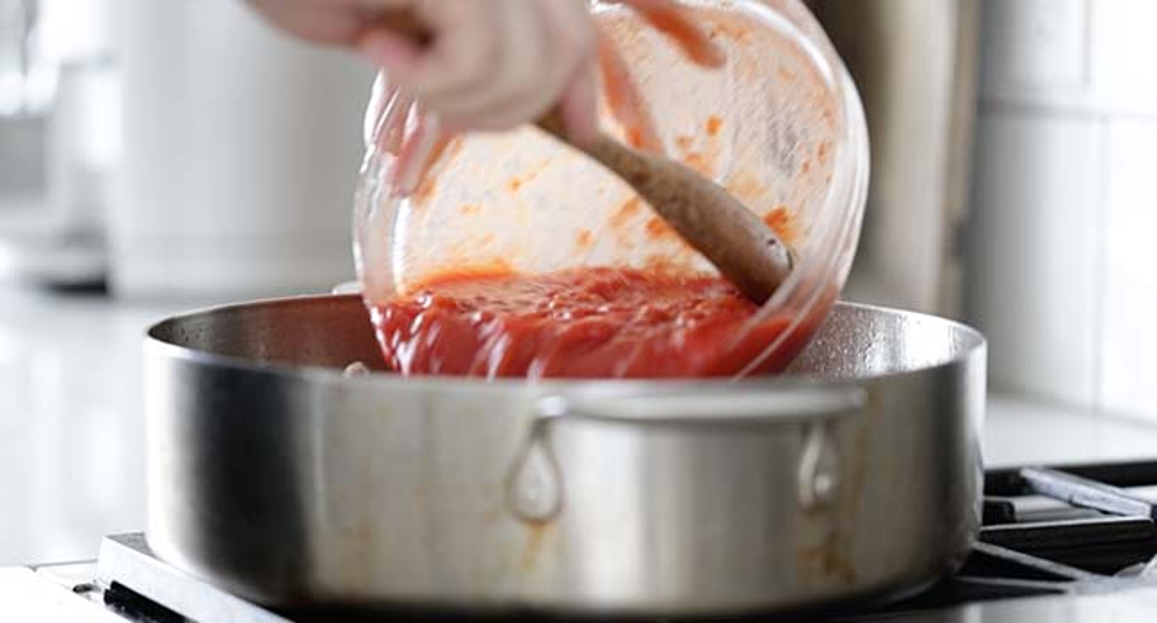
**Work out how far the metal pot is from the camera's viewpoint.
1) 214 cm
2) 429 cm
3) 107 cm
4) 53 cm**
3

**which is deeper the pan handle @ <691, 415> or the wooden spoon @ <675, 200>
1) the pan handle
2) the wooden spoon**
2

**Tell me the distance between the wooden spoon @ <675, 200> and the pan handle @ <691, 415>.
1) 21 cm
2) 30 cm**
1

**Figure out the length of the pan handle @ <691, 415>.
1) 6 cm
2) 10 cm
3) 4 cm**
2

